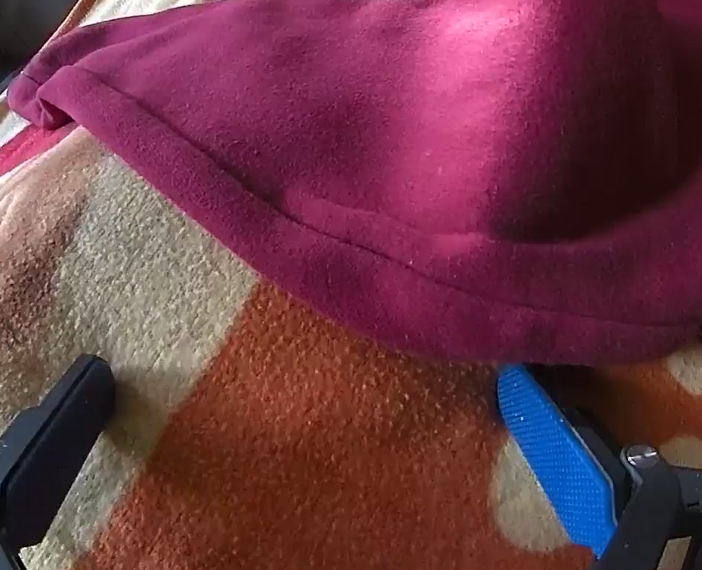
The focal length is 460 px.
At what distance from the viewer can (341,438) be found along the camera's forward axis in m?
0.10

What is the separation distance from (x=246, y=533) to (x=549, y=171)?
0.10 m

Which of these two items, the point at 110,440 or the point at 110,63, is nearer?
the point at 110,440

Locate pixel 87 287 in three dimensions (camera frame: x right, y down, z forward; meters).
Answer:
(-0.068, 0.002, 0.105)

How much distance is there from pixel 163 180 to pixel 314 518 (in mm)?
90

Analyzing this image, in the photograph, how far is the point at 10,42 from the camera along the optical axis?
4.107 feet

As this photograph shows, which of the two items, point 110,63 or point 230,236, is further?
point 110,63

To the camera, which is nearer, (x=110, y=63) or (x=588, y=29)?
(x=588, y=29)

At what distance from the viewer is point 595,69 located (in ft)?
0.26

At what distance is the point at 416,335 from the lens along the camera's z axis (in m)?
0.09

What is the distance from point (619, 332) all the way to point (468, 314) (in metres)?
0.04

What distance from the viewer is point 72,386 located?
0.08 m

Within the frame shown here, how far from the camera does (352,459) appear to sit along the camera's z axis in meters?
0.10

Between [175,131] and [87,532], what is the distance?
0.11 m

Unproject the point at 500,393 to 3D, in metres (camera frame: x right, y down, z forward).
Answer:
(0.035, 0.026, 0.102)

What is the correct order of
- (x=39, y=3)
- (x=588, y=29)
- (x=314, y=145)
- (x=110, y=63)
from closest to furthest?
(x=588, y=29) < (x=314, y=145) < (x=110, y=63) < (x=39, y=3)

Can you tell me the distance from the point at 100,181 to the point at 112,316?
0.147 ft

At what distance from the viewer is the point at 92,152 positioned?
126 millimetres

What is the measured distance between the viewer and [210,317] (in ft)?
0.35

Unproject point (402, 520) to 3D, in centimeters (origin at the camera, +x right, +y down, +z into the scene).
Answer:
(1.2, 5.2, 9.0)

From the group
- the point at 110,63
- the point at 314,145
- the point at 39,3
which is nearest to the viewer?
the point at 314,145

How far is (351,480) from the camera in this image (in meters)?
0.09

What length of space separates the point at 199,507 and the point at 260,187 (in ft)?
0.25
